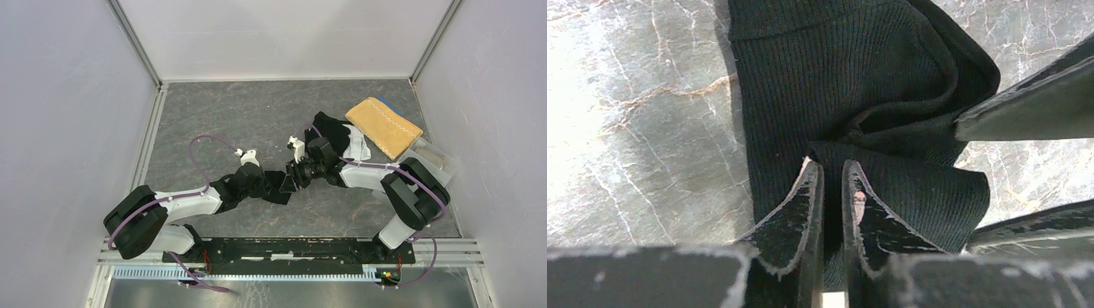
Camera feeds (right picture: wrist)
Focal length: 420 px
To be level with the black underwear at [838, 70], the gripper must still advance 34 millimeters.
